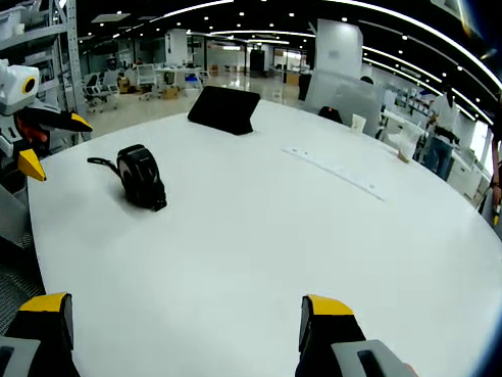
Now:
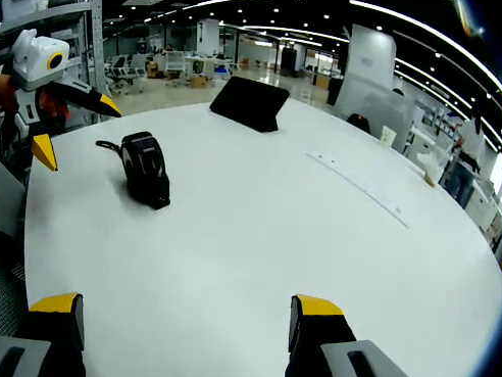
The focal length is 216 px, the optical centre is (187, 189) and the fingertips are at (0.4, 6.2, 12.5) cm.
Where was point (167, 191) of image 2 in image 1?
[163, 194]
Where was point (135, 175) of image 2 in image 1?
[133, 183]
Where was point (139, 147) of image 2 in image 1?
[135, 158]
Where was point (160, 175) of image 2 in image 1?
[156, 181]
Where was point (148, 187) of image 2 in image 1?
[146, 192]
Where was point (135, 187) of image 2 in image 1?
[133, 194]
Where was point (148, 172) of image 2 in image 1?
[146, 178]
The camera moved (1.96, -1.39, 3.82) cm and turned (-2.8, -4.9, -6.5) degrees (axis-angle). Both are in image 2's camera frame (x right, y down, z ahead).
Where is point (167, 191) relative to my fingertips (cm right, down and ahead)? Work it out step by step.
Same point in image 1: (163, 194)
Lens distortion: small
Without the rotation = (163, 194) rotated by (2.8, 4.9, 6.5) degrees = (182, 182)
Disparity in x = 182 - 167 = 15 px
Pixels from centre = 182 - 187 = -5 px
Depth = (focal length * move right - pixels from centre * move ahead) / disparity = (216 * 1.96 - (-5) * 3.82) / 15 = (423.36 - (-19.1)) / 15 = 442.46 / 15 = 29.5 cm
Right of the camera = (x - centre x) * depth / focal length = (167 - 187) * 29.5 / 216 = -2.7 cm
Down from the camera = (y - centre y) * depth / focal length = (191 - 189) * 29.5 / 216 = 0.3 cm
From the fingertips = (right, down, depth) - fingertips = (-2.7, 0.3, 29.5) - (0.4, 6.2, 12.5) = (-3.1, -5.9, 17.0) cm
Between the fingers? no
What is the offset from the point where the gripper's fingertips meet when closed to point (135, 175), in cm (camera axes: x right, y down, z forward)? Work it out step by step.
Same point in image 1: (133, 183)
Lens distortion: small
Without the rotation = (133, 183) rotated by (2.8, 4.9, 6.5) degrees = (154, 168)
Disparity in x = 154 - 135 = 19 px
Pixels from centre = 154 - 187 = -33 px
Depth = (focal length * move right - pixels from centre * move ahead) / disparity = (216 * 1.96 - (-33) * 3.82) / 19 = (423.36 - (-126.06)) / 19 = 549.42 / 19 = 28.9 cm
Right of the camera: about -7.1 cm
Down from the camera: about -2.0 cm
From the fingertips = (right, down, depth) - fingertips = (-7.1, -2.0, 28.9) - (0.4, 6.2, 12.5) = (-7.5, -8.2, 16.4) cm
Between the fingers? no
